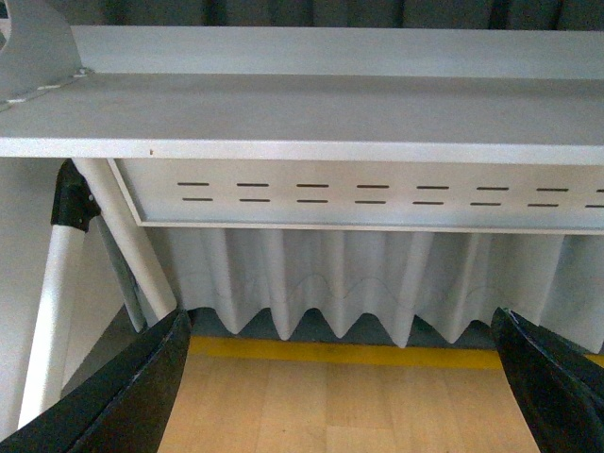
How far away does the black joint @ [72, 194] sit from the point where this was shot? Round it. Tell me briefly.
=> Somewhere near 48 cm.
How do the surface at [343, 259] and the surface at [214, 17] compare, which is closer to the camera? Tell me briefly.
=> Closer: the surface at [214, 17]
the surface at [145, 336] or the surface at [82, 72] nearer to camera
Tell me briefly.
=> Should be the surface at [145, 336].
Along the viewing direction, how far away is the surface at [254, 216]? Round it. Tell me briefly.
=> Estimated at 61 cm.
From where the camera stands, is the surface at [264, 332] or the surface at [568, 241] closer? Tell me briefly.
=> the surface at [568, 241]
